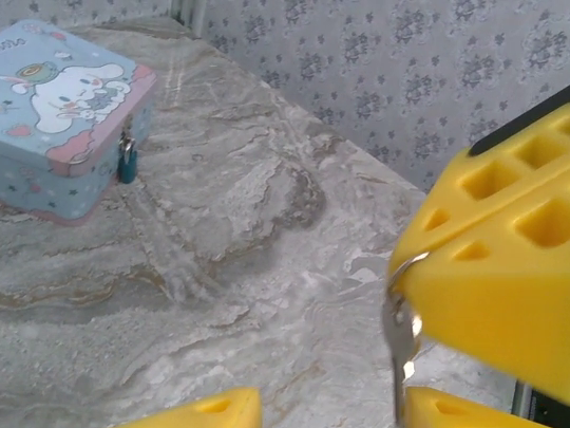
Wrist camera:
**Measuring in pixels up from the bottom edge of the photo, is the padlock seen at column 128, row 161 at a lesser height than the key seen at column 400, row 342?**
no

**Which way, right or left, should the cartoon tin seen at column 57, row 106 be pushed, as seen from the camera, to bring it to the middle of the picture?**
right

**Which would be the incorrect pick if the instruction was 'take the one on the right in this view', the padlock seen at column 128, row 161 or the key seen at column 400, row 342?**
the padlock

**Is it accurate to tell a viewer of this photo that the key seen at column 400, row 342 sits on the left side of the padlock seen at column 128, row 161?**
no

**If an editor dragged the two together until they overlapped, respecting occlusion by depth, which of the padlock seen at column 128, row 161 or the key seen at column 400, row 342 would get covered?**
the padlock

